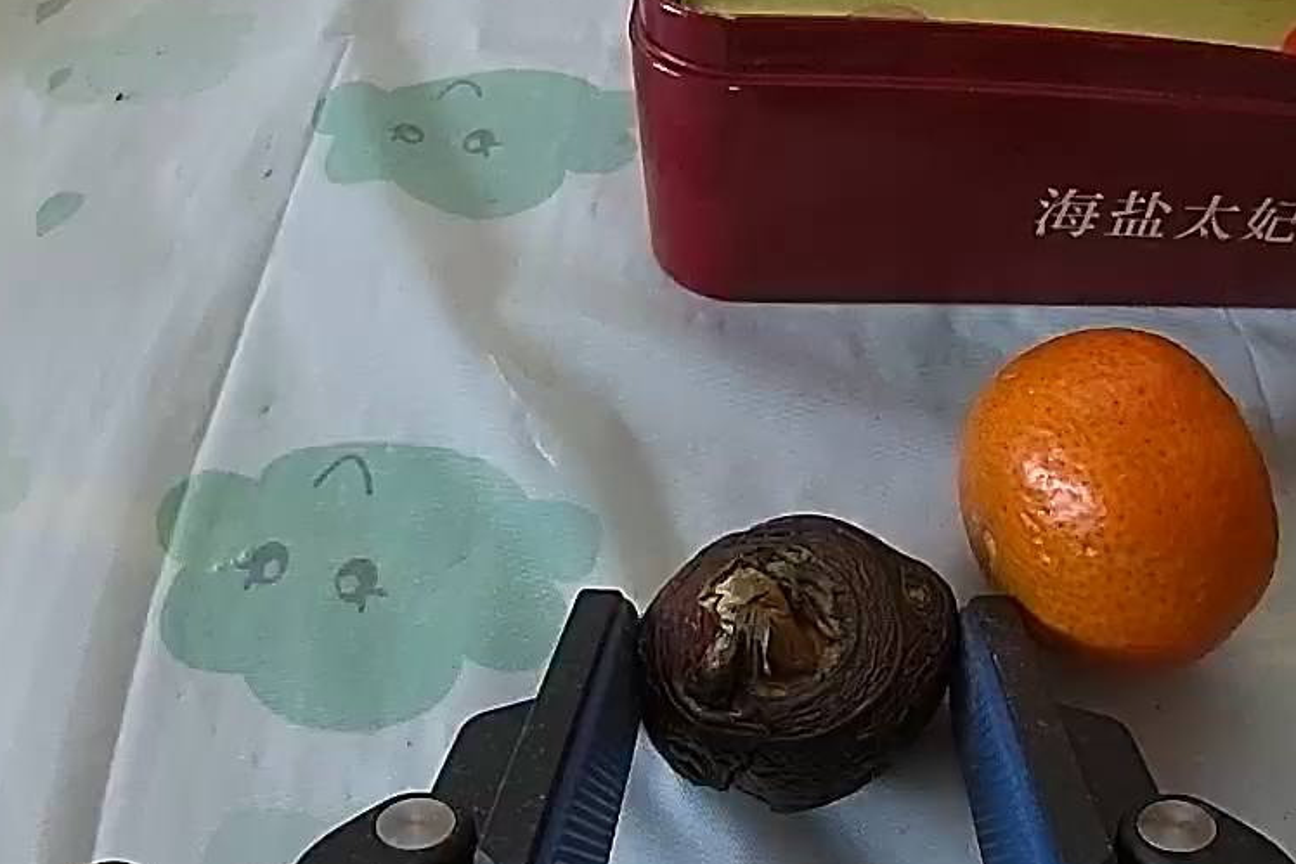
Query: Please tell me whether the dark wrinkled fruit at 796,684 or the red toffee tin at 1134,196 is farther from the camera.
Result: the red toffee tin
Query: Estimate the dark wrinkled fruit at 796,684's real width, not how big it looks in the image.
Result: 3.3 cm
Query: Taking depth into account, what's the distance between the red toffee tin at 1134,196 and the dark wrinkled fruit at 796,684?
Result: 8.9 cm
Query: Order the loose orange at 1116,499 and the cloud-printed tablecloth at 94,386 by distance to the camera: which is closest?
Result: the loose orange
